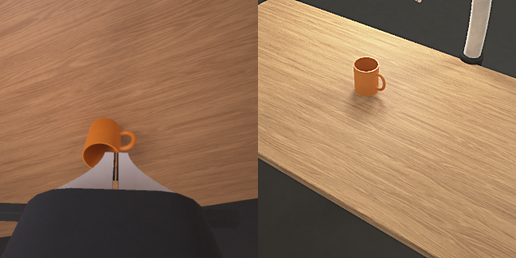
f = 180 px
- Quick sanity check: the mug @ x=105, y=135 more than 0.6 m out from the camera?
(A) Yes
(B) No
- B
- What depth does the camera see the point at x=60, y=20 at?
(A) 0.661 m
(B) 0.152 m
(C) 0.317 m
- C
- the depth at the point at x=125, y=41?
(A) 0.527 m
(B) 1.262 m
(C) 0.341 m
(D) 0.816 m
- C
